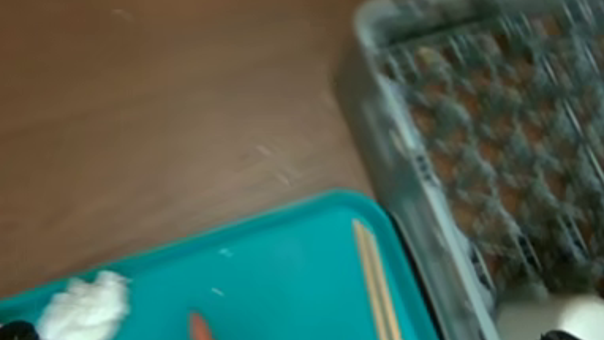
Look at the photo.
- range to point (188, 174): 495 millimeters
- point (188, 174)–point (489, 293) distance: 305 millimeters
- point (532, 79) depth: 543 millimeters
